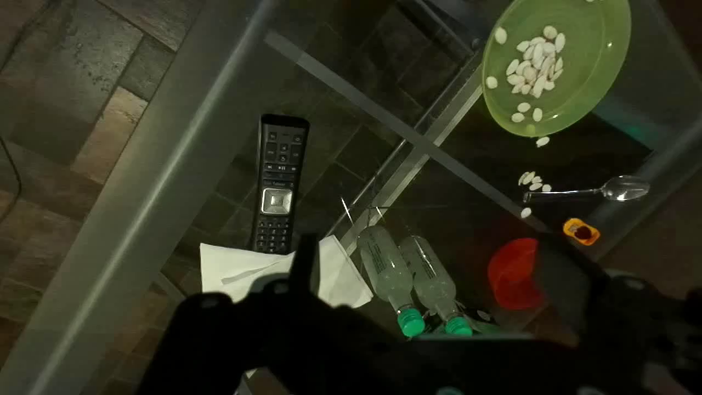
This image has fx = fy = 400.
Compute the norm of the vector from the remote at pixel (278,184) to the pale seeds at pixel (537,60). -> About 0.33m, straight-line.
width of the remote? -> 0.05m or so.
depth of the pale seeds -> Its depth is about 0.47m.
